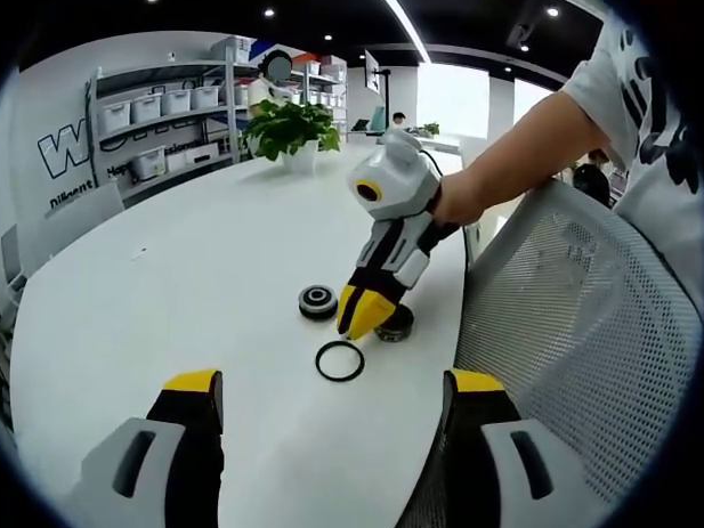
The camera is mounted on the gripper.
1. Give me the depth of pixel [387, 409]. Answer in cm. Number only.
17.3
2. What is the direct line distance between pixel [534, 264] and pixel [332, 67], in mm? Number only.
4692
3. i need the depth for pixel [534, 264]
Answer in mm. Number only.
218
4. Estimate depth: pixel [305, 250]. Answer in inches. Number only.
15.0
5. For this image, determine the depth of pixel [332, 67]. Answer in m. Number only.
3.275
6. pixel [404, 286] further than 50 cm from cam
No.
